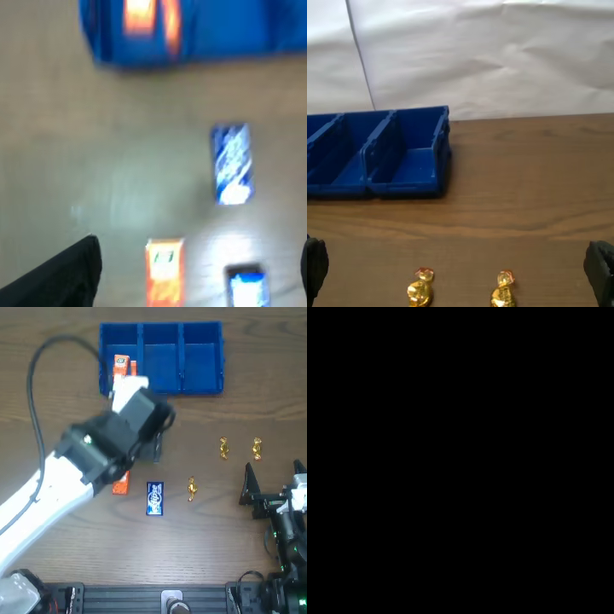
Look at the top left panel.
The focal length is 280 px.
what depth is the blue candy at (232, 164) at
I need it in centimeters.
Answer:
26 centimeters.
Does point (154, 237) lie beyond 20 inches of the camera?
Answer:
No.
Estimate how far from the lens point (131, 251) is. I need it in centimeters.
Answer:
29 centimeters.
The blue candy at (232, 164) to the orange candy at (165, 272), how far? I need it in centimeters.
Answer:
13 centimeters.
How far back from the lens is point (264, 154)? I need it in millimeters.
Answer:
282 millimeters.
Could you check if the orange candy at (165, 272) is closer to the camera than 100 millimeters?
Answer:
No.
